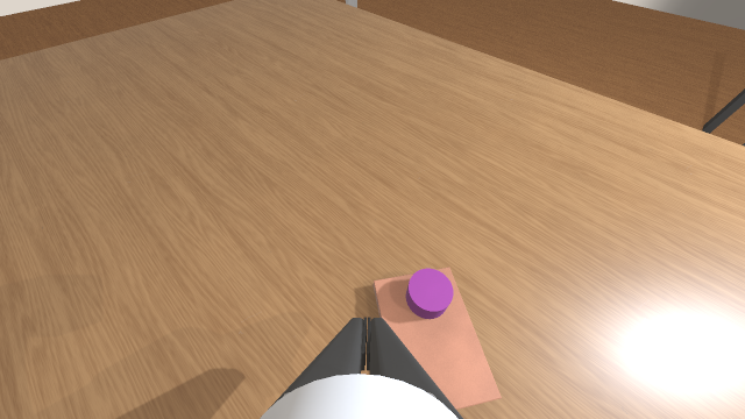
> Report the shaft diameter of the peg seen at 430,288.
3 cm.
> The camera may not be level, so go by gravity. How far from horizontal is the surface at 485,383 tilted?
0 degrees.
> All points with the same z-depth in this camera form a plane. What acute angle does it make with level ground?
38 degrees.
